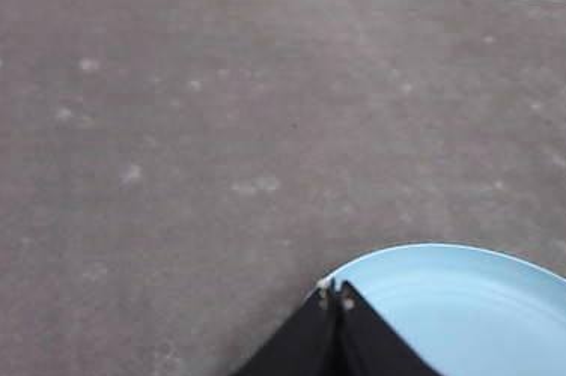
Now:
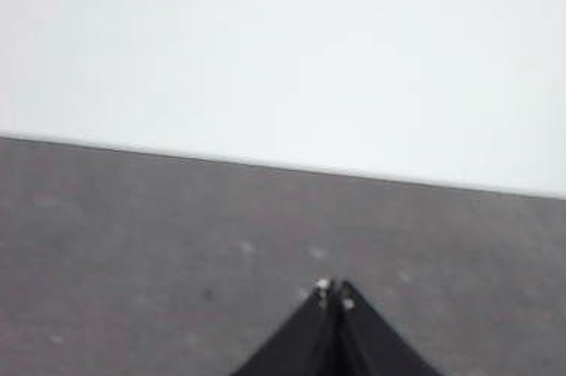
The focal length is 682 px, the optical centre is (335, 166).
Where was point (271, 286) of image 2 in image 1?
[25, 107]
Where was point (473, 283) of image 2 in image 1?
[275, 84]
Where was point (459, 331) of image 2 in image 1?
[253, 137]
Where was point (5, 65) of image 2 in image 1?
out of view
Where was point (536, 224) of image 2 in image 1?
[352, 16]
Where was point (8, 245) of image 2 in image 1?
out of view
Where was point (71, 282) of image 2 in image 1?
out of view
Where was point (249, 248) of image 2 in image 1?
out of view
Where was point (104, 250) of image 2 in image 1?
out of view
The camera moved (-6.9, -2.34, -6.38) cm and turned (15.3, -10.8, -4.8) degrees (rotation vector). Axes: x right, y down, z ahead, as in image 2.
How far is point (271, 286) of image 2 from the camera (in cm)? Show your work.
In image 1: (25, 107)
Lens distortion: small
Corrected for the turn = (25, 107) rotated by (-15.3, 10.8, 4.8) degrees = (166, 270)
Disparity in x = 166 - 271 = -105 px
Pixels from centre = 166 - 335 = -169 px
Depth = (focal length * move right - pixels from centre * move ahead) / disparity = (682 * (-6.9) - (-169) * (-6.38)) / (-105) = (-4705.8 - 1078.22) / (-105) = -5784.02 / (-105) = 55.1 cm
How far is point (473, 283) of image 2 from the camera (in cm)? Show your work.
In image 1: (275, 84)
Lens distortion: small
Corrected for the turn = (275, 84) rotated by (-15.3, 10.8, 4.8) degrees = (404, 268)
Disparity in x = 404 - 473 = -69 px
Pixels from centre = 404 - 335 = 69 px
Depth = (focal length * move right - pixels from centre * move ahead) / disparity = (682 * (-6.9) - 69 * (-6.38)) / (-69) = (-4705.8 - (-440.22)) / (-69) = -4265.58 / (-69) = 61.8 cm
